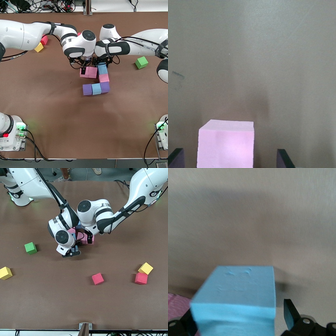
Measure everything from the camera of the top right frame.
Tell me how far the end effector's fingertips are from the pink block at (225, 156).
0.7 cm.
